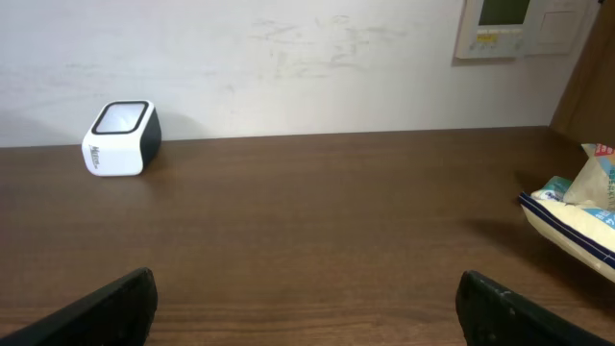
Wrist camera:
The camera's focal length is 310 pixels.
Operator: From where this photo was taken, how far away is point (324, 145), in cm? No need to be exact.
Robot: 59cm.
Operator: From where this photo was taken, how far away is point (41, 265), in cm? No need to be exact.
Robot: 33cm.
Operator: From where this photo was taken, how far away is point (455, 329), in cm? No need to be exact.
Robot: 26cm.
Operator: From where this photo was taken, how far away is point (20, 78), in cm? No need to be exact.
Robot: 55cm.
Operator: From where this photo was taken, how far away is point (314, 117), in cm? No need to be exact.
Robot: 62cm.
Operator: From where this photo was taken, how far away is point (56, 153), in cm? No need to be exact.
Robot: 58cm.
